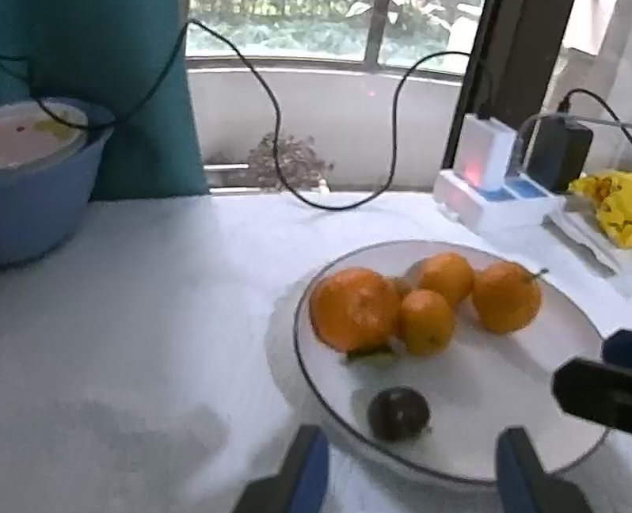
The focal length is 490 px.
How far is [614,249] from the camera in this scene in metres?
0.35

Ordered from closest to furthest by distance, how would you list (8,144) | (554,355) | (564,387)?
(564,387)
(554,355)
(8,144)

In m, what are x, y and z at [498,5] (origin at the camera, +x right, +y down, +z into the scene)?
(0.177, -0.272, 0.439)

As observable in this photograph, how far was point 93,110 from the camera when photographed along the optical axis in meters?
0.32

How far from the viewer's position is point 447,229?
38.8 centimetres

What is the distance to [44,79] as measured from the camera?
13.05 inches

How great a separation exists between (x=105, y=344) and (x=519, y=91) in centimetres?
44.3

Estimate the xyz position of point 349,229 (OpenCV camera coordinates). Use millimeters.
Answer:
(25, -20, 372)

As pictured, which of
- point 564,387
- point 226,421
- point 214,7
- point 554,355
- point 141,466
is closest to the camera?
point 564,387

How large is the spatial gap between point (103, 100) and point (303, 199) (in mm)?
179

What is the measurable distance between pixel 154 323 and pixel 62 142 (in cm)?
15.2

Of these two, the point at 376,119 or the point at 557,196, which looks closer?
the point at 557,196

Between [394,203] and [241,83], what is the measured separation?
1474 millimetres

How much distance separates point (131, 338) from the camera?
256 millimetres

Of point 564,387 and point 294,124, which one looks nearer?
point 564,387

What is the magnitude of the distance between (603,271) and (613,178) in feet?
0.28

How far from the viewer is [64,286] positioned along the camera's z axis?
28.5 centimetres

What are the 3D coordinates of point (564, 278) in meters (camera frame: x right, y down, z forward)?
(0.191, 0.014, 0.342)

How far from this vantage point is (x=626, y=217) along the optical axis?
350mm

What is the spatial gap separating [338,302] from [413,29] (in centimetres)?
190.9

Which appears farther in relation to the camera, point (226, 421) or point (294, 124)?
point (294, 124)

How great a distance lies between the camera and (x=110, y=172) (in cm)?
35.9

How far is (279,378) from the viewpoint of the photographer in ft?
0.80
